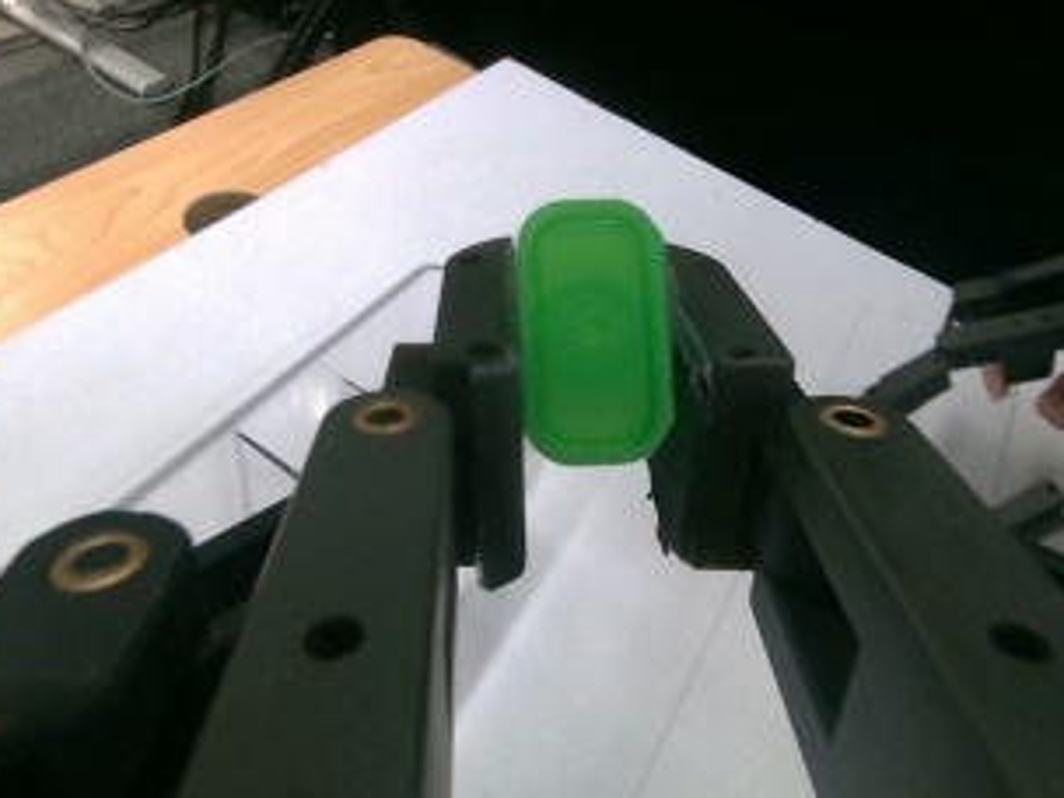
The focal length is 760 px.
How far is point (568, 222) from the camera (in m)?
0.10
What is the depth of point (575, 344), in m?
0.10
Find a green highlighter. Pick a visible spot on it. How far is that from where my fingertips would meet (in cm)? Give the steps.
Where the fingertips would meet: pixel (558, 345), depth: about 10.8 cm
Green highlighter: pixel (593, 264), depth: about 9.8 cm
Ahead = object depth - fingertip depth = 9.8 - 10.8 = -1.0 cm
Right of the fingertips: about 0.4 cm
Down from the fingertips: about -1.0 cm
Distance = sqrt(ahead^2 + right^2 + down^2) = sqrt((-1.0)^2 + 0.4^2 + (-1.0)^2) = 1.5 cm
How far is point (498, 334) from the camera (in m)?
0.09
